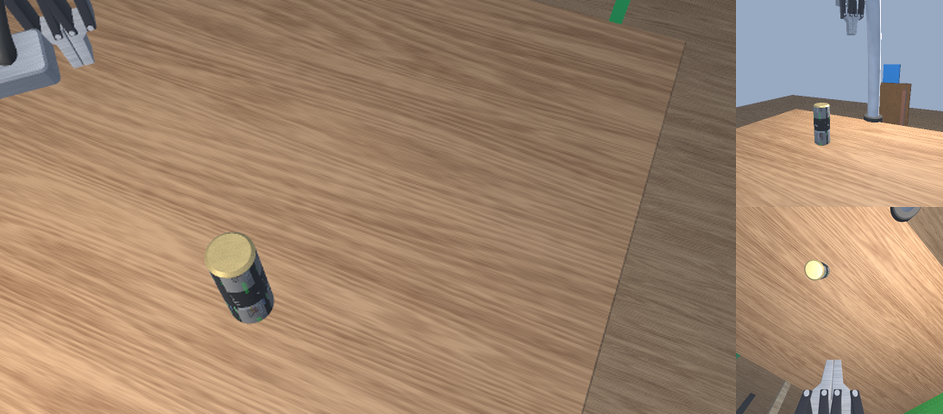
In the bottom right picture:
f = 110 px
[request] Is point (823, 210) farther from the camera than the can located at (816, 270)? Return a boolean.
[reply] True
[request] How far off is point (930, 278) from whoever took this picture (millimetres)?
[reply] Approximately 401 millimetres.
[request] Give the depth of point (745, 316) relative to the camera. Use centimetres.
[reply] Approximately 47.3 centimetres.
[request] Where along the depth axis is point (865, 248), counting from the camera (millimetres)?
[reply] Approximately 372 millimetres.
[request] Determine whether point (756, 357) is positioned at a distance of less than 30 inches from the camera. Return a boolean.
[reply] True
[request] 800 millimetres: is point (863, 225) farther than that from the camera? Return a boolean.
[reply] False
